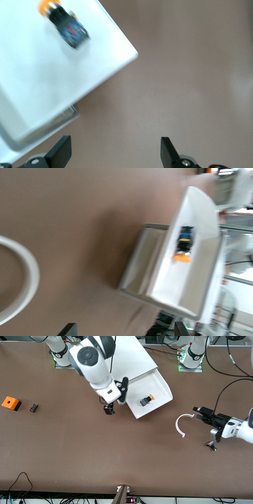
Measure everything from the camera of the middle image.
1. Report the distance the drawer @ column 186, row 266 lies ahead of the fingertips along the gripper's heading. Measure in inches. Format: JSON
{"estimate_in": 12.7}
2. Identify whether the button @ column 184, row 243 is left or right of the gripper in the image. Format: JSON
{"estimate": "right"}
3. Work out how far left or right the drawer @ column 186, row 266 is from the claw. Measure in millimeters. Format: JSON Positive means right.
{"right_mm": 156}
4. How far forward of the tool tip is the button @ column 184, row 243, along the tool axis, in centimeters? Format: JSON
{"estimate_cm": 23.1}
